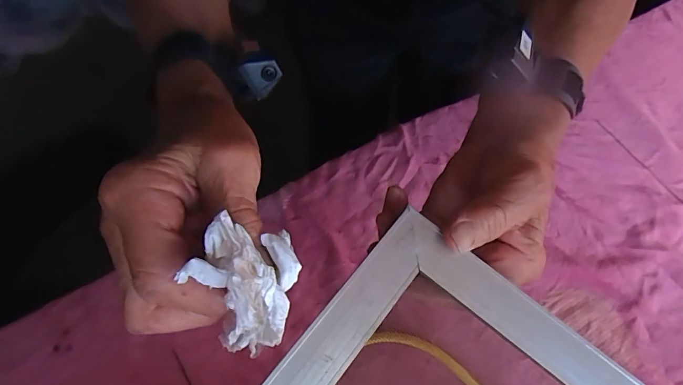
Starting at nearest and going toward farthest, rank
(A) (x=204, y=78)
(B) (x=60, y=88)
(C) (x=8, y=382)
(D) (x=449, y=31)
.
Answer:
(A) (x=204, y=78) → (C) (x=8, y=382) → (D) (x=449, y=31) → (B) (x=60, y=88)

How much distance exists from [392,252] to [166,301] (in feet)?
0.38

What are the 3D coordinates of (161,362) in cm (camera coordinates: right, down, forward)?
(-18.4, 17.3, 40.4)

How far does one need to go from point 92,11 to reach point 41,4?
0.18 metres

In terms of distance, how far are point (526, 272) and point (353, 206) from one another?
9.92 inches

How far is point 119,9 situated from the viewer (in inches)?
59.10

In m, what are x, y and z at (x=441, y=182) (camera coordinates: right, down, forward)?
(0.074, -0.008, 0.296)

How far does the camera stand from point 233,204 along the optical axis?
0.20 m

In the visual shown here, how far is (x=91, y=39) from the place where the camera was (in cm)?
147.4

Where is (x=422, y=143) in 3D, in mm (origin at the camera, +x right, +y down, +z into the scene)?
(103, -62, 508)

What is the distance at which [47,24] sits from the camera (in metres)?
1.33

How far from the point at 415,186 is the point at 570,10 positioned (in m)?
0.23

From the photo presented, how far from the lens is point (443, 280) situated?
8.71 inches

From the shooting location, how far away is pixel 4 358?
0.40 metres

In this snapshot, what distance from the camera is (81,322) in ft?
1.36

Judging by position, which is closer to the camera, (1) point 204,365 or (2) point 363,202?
(1) point 204,365

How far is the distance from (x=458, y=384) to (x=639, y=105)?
1.400ft

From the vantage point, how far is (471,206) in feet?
0.76

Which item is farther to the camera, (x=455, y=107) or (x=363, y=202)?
(x=455, y=107)

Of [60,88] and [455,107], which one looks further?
[60,88]

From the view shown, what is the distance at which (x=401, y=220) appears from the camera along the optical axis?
0.23 m

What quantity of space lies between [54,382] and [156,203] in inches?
13.08

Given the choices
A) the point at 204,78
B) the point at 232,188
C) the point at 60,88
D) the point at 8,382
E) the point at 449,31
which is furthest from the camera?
the point at 60,88
